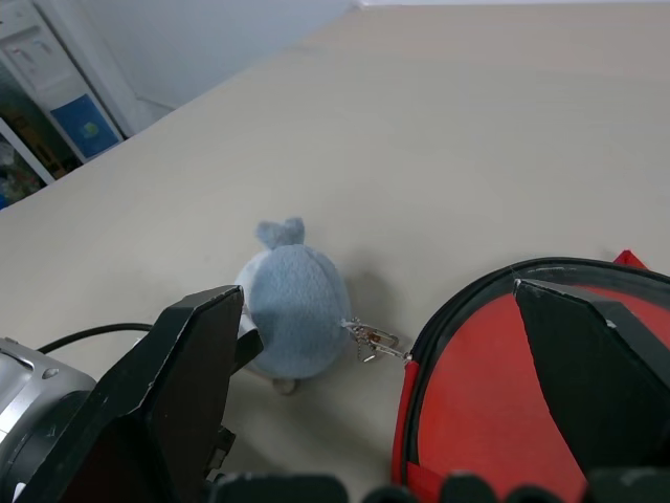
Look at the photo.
1. How much distance separates the camera from pixel [421, 458], in centimeters? Just the number.
18.6
2. Let me know the depth of the small pale bluish-white plush at [298, 309]. (Unit: centimeters) Just the number.
20.6
3. How far does the camera sit from pixel [321, 352], in centimeters? Just the number.
21.3
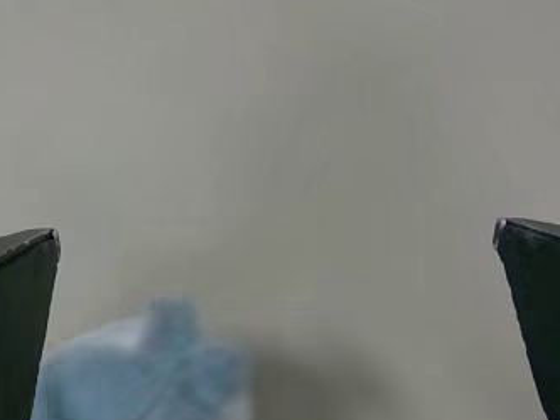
4. How much distance separates the camera from pixel [555, 304], in centimeters? Just the number.
9.4
5. Let me know the depth of pixel [14, 323]. (Unit: centimeters) Just the number.
8.2
6. How far does the camera sit from pixel [559, 402], in centimeters? Just the number.
9.2
